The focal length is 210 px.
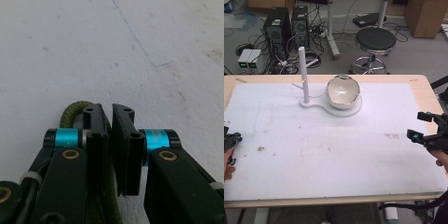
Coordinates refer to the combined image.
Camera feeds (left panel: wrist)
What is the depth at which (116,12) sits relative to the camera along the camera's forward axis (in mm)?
154

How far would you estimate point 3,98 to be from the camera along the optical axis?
0.117 metres

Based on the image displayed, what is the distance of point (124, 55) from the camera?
13.7cm

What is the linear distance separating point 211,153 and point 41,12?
0.482 ft

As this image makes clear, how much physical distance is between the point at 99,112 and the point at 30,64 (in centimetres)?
6.8

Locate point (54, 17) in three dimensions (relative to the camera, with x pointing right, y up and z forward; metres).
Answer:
(-0.043, 0.070, 0.148)

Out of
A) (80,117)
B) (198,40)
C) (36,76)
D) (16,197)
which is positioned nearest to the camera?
(16,197)

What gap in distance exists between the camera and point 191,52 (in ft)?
0.465

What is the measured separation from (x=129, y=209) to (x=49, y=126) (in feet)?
0.190

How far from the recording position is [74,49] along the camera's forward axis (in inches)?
5.37

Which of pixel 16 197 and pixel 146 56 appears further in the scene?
pixel 146 56

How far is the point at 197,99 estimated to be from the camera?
0.127 m

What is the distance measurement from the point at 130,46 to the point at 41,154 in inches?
3.84

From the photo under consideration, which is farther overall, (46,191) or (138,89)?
(138,89)

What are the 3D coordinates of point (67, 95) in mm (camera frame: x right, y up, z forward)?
(-27, 10, 121)

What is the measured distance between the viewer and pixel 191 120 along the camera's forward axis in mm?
121

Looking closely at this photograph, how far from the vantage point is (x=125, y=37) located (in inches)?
5.66
